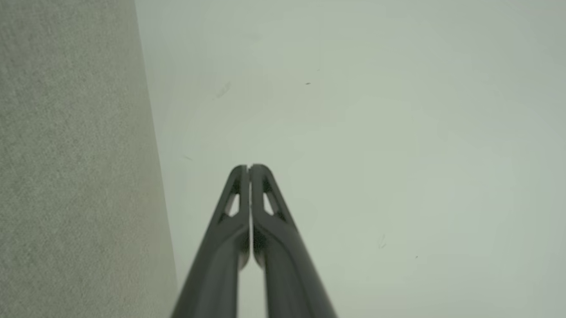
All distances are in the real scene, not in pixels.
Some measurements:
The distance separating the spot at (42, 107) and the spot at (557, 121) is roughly 32.1 inches.
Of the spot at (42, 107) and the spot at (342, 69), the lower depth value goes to the spot at (42, 107).
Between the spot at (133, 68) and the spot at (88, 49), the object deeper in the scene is the spot at (133, 68).
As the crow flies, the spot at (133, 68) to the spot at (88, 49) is 3.8 inches.
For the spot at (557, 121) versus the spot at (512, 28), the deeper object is the spot at (557, 121).
